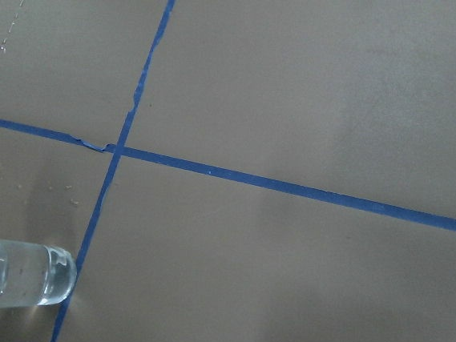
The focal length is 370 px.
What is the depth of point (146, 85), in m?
0.422
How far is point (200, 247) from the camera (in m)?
0.365
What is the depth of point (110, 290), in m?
0.378
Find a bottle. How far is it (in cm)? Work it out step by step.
Position in the image: (38, 274)
Edges: (38, 244), (38, 304)
Size in the image = 304 − 244 = 60 px
Physical size ≈ 5.8 cm
Depth = focal length × physical size ÷ size in the image = 370 × 5.8 ÷ 60 = 35.8 cm
